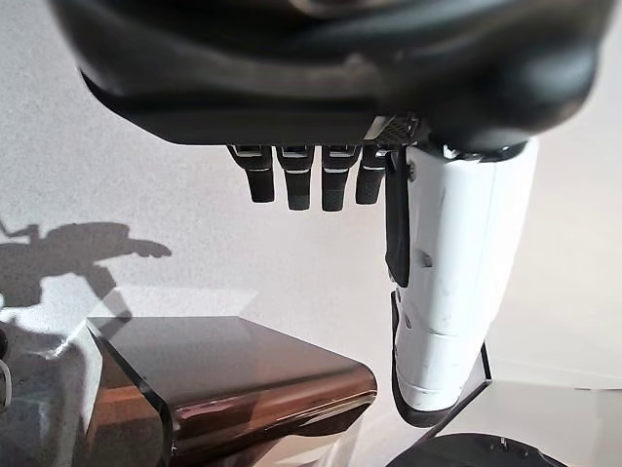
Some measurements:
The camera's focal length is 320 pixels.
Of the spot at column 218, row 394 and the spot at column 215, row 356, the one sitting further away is the spot at column 215, row 356.
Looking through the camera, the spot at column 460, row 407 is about 135.4 cm away.
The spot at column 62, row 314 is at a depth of 50.3 cm.
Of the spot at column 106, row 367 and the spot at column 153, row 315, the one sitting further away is the spot at column 153, row 315.
